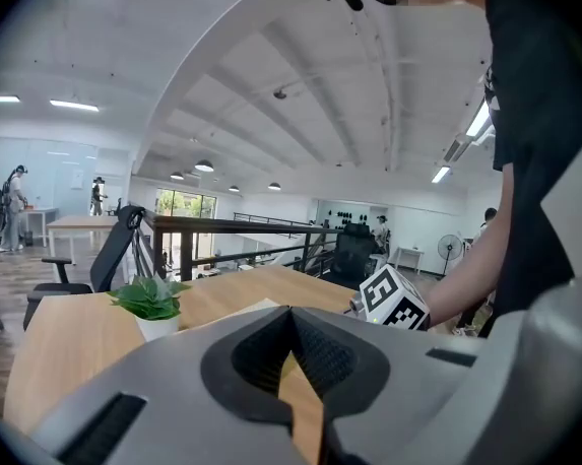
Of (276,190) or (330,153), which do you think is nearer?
(330,153)

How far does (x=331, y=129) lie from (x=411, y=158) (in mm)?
2702

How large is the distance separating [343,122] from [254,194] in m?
4.307

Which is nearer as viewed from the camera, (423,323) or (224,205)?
(423,323)

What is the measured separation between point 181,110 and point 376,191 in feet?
21.029

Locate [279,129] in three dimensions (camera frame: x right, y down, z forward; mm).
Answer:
(-320, -2980, 3938)

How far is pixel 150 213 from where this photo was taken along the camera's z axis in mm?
664

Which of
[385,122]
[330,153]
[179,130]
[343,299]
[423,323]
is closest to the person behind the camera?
[423,323]

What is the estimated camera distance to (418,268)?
14.089ft

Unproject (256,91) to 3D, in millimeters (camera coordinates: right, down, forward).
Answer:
(-752, -3087, 2621)

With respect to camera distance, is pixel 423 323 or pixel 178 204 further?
pixel 178 204

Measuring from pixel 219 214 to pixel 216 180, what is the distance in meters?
1.487

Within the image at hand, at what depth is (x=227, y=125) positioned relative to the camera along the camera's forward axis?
364.2 cm

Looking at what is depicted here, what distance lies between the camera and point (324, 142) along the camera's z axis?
4.438 m

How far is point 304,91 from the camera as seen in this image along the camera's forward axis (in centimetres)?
243.5

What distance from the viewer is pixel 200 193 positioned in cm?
545.9

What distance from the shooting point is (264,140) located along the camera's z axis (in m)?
4.610

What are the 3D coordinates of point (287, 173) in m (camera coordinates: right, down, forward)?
(-0.131, -2.573, 6.377)

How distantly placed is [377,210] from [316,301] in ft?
19.345

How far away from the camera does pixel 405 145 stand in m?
3.301

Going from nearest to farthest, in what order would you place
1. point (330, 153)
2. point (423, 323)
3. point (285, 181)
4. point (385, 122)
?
point (423, 323) → point (385, 122) → point (330, 153) → point (285, 181)

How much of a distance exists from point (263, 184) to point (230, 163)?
5.568ft

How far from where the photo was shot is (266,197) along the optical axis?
247.68 inches
